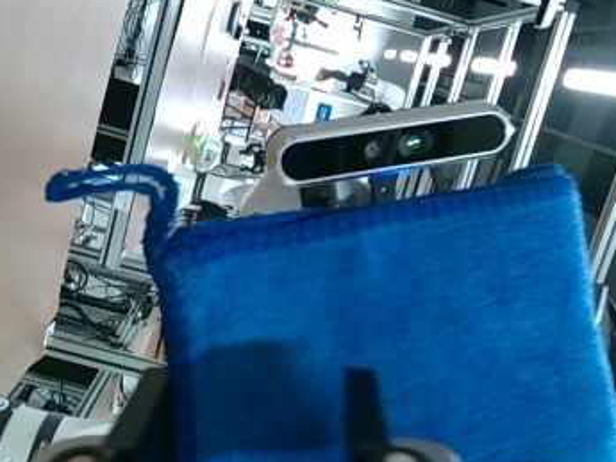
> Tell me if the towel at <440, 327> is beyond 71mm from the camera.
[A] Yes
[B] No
A
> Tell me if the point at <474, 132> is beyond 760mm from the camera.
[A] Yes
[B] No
B
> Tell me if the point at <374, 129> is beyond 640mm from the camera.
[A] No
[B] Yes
A
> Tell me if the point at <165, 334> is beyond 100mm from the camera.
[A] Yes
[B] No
A
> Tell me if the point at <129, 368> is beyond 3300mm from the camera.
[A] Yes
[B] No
B
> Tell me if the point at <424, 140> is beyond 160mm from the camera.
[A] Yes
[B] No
A
